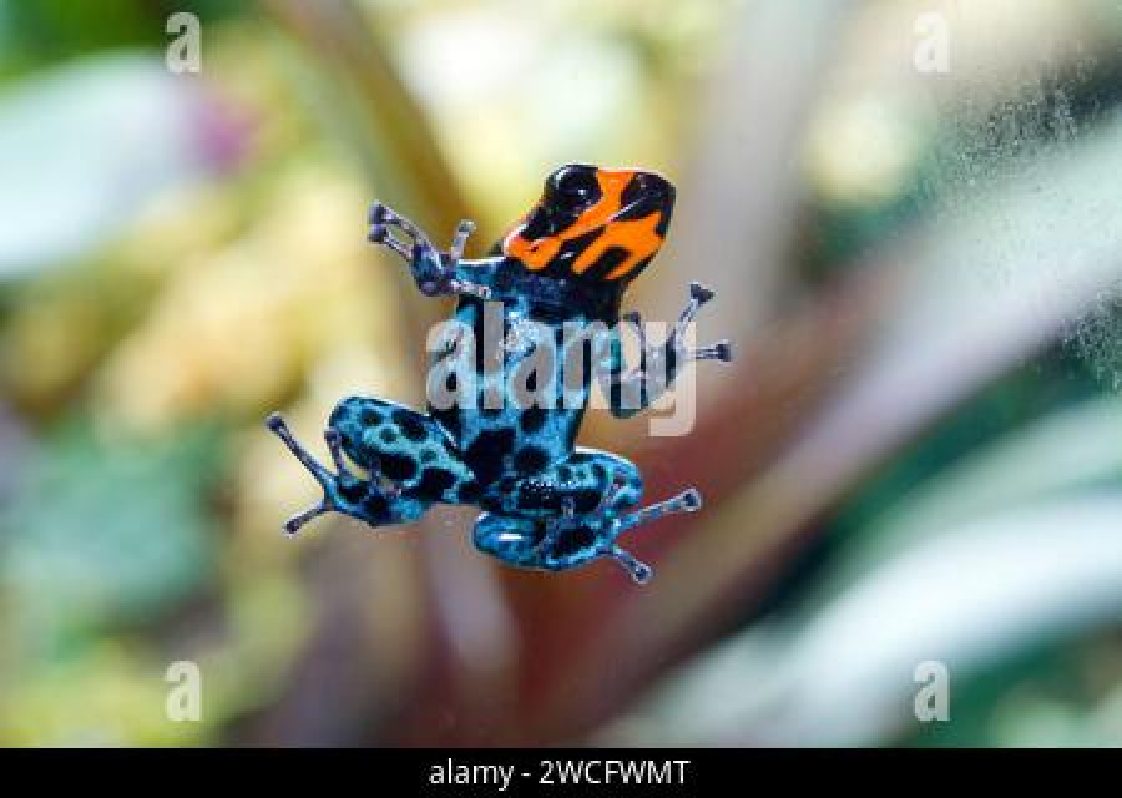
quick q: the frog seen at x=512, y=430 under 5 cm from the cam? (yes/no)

No.

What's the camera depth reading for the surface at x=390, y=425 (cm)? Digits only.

10.0

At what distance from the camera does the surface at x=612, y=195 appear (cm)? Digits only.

9.6

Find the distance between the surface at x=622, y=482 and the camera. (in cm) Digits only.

10.6

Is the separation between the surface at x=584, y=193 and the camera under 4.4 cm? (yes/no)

No.

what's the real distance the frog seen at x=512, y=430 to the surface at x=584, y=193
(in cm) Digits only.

1.2

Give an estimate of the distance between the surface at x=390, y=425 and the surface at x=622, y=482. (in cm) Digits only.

1.3

